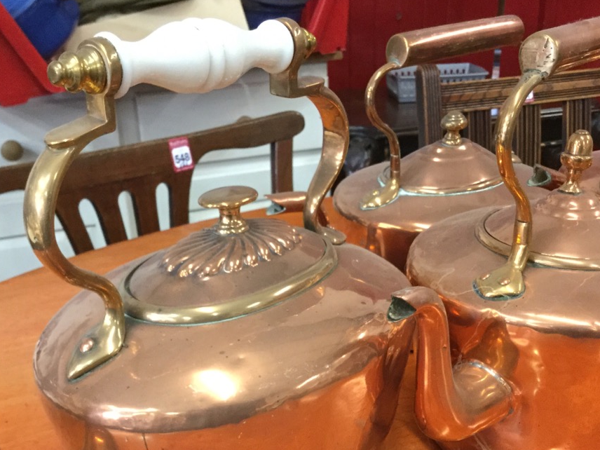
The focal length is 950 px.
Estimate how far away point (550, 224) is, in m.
0.58
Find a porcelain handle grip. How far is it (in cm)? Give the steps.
Location: (202, 54)
Opposite edges: (120, 62), (293, 45)
Size in the image = sqrt((293 - 120)^2 + (62 - 45)^2) = 174 px
Actual size ≈ 9.0 cm
Distance from the camera = focal length * actual size / size in the image = 950 * 9.0 / 174 = 49.1 cm
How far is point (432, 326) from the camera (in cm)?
51.8
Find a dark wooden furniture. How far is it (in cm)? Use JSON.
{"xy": [90, 186], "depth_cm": 105.8}
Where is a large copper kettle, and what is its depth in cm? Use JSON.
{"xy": [563, 311], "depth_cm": 52.8}
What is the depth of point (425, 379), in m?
0.53
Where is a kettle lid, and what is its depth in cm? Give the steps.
Location: (228, 267)
Opposite edges: (123, 296), (326, 238)
Size in the image = sqrt((326 - 123)^2 + (296 - 238)^2) = 211 px
Actual size ≈ 11.6 cm
Distance from the camera = focal length * actual size / size in the image = 950 * 11.6 / 211 = 52.2 cm
